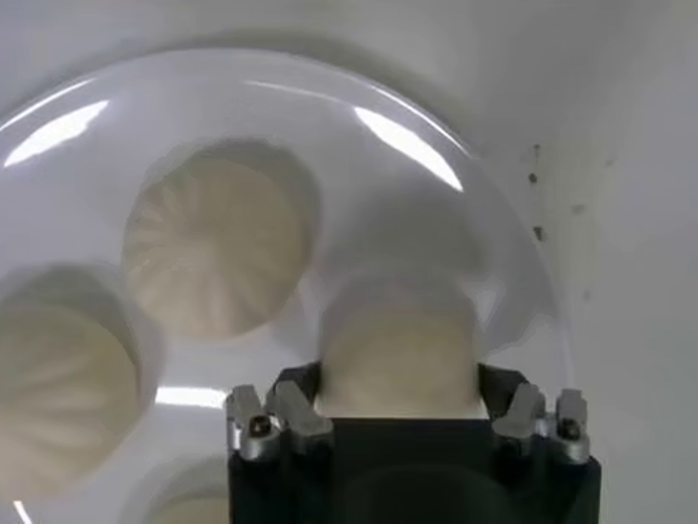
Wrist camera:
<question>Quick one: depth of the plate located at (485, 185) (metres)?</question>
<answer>0.234</answer>
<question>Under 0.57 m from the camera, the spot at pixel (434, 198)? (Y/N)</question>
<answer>Y</answer>
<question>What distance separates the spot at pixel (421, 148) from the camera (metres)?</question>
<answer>0.233</answer>
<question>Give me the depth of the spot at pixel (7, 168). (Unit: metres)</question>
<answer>0.213</answer>
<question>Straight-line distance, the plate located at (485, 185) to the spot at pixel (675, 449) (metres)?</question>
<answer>0.182</answer>
